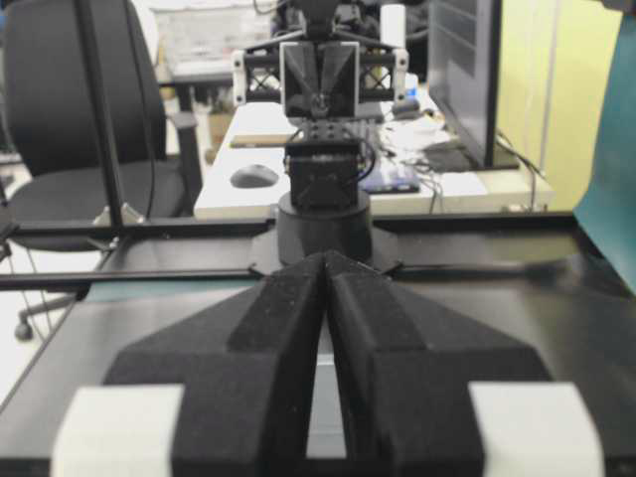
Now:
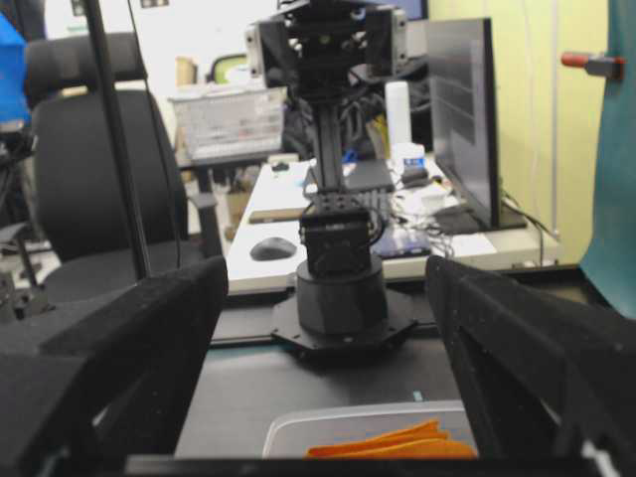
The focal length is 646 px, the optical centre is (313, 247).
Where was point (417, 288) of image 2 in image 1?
[403, 227]
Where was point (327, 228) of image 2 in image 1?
[314, 158]
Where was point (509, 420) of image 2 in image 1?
on the gripper
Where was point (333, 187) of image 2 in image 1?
[323, 114]
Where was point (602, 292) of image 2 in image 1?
[595, 242]
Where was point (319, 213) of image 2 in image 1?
[306, 141]
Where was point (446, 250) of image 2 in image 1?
[435, 189]
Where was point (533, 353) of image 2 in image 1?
on the gripper
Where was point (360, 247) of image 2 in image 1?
[347, 182]
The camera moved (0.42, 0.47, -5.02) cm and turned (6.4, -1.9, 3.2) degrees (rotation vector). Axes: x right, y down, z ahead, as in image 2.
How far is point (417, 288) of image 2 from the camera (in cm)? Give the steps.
In image 1: (403, 227)
Lens distortion: small
Without the rotation = (403, 227) rotated by (-6.4, 1.9, -3.2) degrees = (426, 294)
Disparity in x = 426 - 417 = 9 px, too small to triangulate
Depth ≈ 90.0 cm
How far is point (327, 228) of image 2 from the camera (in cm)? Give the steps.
In image 1: (314, 158)
Lens distortion: small
Without the rotation = (314, 158) rotated by (-6.4, 1.9, -3.2) degrees = (332, 230)
Disparity in x = 332 - 327 = 5 px, too small to triangulate
Depth ≈ 72.3 cm
